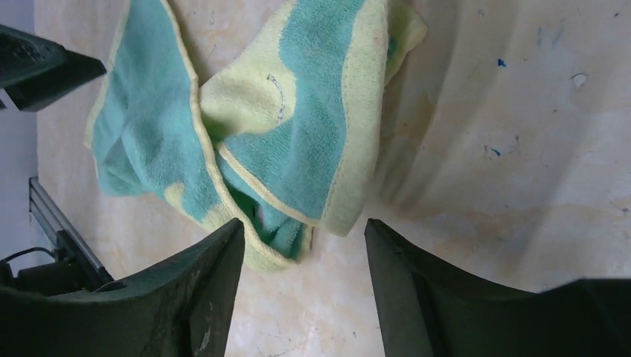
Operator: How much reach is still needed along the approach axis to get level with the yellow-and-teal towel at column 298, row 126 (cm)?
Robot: 4
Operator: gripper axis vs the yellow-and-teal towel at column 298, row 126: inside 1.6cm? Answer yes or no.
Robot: no
